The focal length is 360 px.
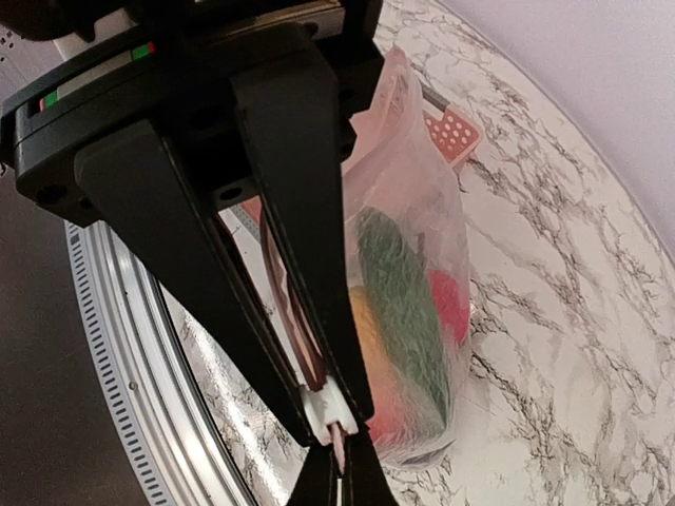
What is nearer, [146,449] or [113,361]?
[146,449]

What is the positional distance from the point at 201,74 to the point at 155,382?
43.7cm

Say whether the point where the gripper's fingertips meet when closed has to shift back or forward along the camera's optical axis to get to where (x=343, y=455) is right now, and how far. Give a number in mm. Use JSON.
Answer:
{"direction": "back", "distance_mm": 20}

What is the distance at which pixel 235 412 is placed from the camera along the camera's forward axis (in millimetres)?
385

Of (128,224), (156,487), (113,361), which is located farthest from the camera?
(113,361)

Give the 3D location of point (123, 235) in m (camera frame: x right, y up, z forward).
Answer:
(-0.038, 0.003, 0.060)

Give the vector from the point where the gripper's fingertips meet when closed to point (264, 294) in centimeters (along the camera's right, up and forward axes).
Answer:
(-7.9, -0.2, 33.9)

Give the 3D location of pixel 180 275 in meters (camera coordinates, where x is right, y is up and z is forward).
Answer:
(-0.028, -0.005, 0.064)

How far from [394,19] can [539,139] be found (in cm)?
37.2

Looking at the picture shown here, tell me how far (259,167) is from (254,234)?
0.40 metres

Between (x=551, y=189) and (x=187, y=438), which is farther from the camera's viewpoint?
(x=551, y=189)

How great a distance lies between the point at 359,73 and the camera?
0.09 metres

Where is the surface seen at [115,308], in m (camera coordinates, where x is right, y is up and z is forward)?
(-0.292, -0.080, 0.436)

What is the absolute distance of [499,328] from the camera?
405 millimetres

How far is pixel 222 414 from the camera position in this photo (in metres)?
0.39

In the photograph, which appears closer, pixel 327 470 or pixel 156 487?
pixel 327 470

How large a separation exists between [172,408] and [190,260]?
40.9 centimetres

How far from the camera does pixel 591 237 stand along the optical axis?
0.44 metres

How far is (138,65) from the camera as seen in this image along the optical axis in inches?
2.38

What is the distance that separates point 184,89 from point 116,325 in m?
0.47

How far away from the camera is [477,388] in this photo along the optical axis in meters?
0.38

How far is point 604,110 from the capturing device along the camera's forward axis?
1.491 ft

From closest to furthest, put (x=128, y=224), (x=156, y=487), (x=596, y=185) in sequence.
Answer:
(x=128, y=224) < (x=156, y=487) < (x=596, y=185)

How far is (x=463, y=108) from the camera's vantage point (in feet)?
1.73

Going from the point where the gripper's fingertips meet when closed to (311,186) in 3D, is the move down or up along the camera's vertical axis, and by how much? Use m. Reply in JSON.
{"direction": "up", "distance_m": 0.064}

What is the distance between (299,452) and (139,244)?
0.38m

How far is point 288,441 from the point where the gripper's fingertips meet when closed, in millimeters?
326
